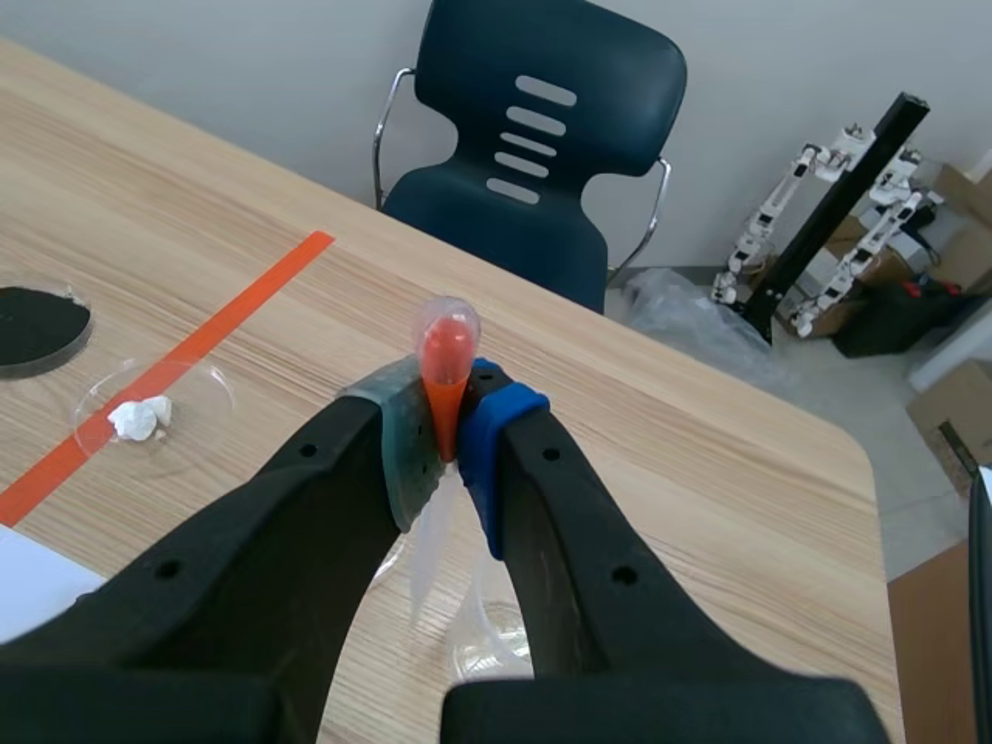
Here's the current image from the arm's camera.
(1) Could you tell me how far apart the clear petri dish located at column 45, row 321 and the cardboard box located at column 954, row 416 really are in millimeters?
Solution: Approximately 2083 millimetres.
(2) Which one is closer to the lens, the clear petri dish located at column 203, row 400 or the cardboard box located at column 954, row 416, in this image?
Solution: The clear petri dish.
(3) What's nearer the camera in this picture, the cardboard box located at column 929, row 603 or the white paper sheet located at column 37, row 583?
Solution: The white paper sheet.
